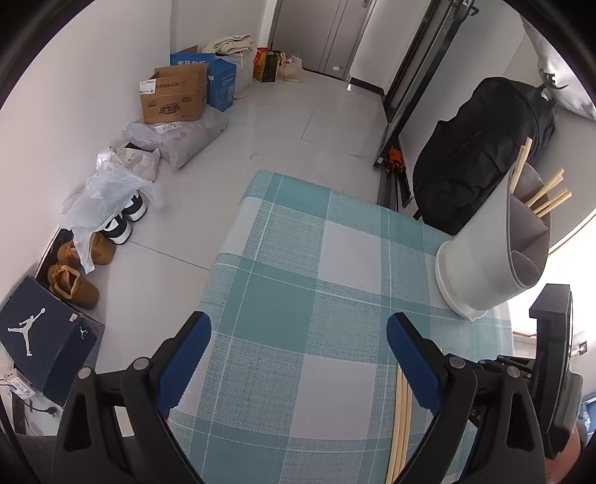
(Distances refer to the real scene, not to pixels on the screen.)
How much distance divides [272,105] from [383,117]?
2.897 feet

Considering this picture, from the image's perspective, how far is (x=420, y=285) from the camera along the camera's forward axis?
0.243 metres

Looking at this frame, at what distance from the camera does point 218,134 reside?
90.9 centimetres

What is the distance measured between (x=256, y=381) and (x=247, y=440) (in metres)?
0.054

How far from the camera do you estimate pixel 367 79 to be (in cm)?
171.6

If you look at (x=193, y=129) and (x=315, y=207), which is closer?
(x=315, y=207)

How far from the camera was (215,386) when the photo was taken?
14.9cm

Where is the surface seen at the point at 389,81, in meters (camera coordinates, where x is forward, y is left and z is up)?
(1.603, -0.880, 1.658)

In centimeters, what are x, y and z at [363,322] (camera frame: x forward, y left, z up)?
(20.6, -6.3, -6.5)

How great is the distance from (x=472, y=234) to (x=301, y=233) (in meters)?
0.189

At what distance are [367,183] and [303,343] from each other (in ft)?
3.062

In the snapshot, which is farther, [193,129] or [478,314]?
[193,129]

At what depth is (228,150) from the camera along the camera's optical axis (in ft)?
2.922

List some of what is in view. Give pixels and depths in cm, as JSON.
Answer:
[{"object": "black bag", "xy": [481, 149], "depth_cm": 31.2}, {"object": "holder", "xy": [481, 261], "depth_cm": 17.9}]

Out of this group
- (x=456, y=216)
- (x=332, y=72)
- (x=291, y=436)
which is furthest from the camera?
(x=332, y=72)

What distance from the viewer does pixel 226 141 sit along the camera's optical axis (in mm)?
923

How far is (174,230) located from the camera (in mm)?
667

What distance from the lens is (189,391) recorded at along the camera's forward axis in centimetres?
14.1
